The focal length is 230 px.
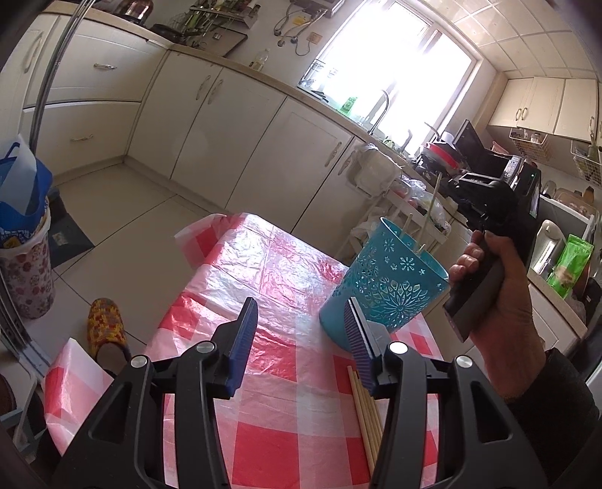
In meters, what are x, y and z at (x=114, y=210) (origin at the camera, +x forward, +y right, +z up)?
(0.778, -0.818, 0.153)

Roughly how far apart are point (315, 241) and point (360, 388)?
3.401 ft

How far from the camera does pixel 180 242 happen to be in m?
0.434

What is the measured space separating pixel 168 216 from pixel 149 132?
1.762 ft

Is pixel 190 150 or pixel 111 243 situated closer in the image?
pixel 111 243

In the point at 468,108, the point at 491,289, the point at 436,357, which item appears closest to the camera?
the point at 491,289

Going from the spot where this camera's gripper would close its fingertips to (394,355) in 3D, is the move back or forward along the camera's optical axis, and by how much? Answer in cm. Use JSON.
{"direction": "back", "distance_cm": 6.3}

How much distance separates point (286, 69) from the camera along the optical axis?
1263 mm

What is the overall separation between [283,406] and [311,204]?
1055 millimetres

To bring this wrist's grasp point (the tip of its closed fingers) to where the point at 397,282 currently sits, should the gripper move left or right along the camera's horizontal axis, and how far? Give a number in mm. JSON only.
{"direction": "right", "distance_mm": 107}

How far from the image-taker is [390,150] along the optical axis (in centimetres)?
101.6

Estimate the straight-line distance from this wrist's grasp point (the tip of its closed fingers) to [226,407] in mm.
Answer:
110

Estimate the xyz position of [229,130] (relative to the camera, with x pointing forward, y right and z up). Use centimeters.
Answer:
(100.5, -34.5, 56.0)

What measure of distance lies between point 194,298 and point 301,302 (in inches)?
6.18

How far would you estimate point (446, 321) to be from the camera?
2.907ft

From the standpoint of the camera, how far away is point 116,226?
72.3 cm

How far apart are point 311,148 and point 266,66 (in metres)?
0.849

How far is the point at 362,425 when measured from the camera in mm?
187

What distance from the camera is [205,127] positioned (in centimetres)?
99.1

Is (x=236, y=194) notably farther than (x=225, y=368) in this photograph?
Yes

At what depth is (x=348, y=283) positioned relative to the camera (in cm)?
28.8

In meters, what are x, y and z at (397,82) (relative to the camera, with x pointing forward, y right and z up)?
(1.352, 0.759, 1.255)

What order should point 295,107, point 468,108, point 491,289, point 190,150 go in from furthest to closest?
point 468,108 → point 190,150 → point 295,107 → point 491,289

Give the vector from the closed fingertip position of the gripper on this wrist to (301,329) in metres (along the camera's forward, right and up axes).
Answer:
(0.147, 0.002, -0.071)

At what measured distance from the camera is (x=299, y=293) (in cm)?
33.8

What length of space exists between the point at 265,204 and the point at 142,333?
0.853 m
